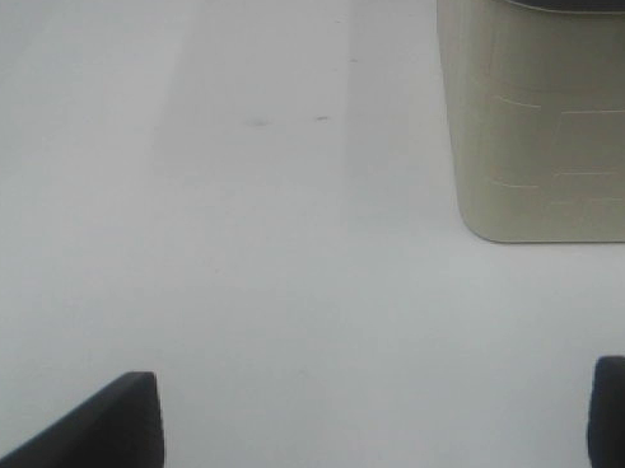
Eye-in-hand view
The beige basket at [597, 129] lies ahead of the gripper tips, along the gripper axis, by 10 inches.
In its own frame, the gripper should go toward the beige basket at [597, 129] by 5 inches to the right and 0 inches up.
